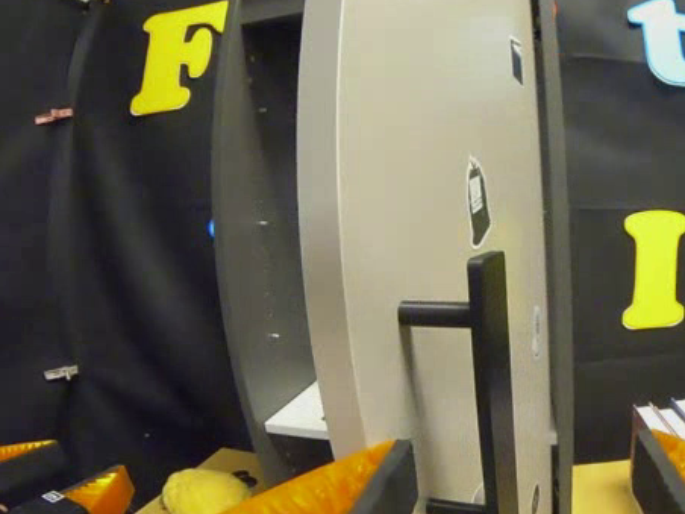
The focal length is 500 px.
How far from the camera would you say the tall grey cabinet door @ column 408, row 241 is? Approx. 0.191 m.
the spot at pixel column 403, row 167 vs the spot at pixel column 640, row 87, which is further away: The spot at pixel column 640, row 87.
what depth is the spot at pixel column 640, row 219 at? Approx. 0.929 m.
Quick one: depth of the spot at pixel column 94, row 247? Approx. 1.059 m.
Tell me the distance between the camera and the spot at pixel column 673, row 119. Approx. 0.890 m.
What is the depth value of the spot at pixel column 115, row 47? Approx. 1.094 m.
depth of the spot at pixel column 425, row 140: Approx. 0.205 m.
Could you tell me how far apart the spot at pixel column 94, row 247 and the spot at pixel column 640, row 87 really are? Approx. 1.355 m.
